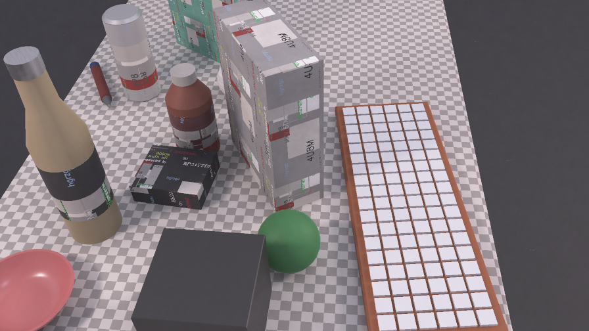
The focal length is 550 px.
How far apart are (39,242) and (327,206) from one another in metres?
0.334

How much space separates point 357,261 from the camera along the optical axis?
1.913 ft

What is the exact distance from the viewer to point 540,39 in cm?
218.2

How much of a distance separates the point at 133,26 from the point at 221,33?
7.39 inches

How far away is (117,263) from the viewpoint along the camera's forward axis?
1.982 ft

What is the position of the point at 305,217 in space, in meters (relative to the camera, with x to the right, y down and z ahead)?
(0.011, 0.053, 0.562)

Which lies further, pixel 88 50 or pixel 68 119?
pixel 88 50

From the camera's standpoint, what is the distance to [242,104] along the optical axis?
24.51 inches

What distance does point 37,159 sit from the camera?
1.757 ft

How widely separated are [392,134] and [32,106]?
16.71 inches

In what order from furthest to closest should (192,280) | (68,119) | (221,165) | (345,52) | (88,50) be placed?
1. (88,50)
2. (345,52)
3. (221,165)
4. (68,119)
5. (192,280)

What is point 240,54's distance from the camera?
55.8 centimetres

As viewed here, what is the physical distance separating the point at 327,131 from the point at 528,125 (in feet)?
4.220

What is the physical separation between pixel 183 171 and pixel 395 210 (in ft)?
0.838

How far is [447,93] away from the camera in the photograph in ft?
2.630

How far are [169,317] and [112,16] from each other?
0.449 m

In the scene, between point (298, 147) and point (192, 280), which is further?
point (298, 147)

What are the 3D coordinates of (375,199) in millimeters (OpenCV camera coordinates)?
(93, 40, 634)

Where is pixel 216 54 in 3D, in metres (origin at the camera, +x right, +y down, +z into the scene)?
(-0.123, -0.177, 0.872)

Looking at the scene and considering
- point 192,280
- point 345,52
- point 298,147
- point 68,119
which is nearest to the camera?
point 192,280

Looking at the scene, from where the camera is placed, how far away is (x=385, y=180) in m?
0.660

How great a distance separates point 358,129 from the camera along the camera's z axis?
0.730 meters
